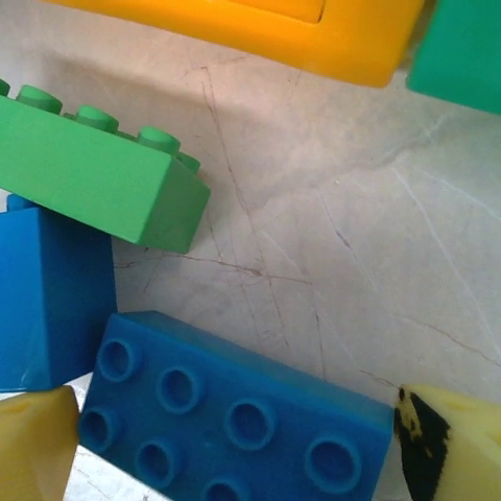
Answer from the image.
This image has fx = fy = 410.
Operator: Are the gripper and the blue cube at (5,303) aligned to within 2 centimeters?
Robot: no
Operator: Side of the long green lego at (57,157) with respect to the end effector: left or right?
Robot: left
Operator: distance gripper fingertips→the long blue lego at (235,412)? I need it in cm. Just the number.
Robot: 1.2
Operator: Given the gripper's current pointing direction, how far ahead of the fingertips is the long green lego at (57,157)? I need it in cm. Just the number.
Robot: 1.7
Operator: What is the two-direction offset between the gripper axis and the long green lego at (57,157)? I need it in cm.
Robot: left: 3.7, then up: 5.3
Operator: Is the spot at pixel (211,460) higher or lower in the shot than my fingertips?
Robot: lower
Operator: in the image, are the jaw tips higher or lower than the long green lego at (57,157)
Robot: lower
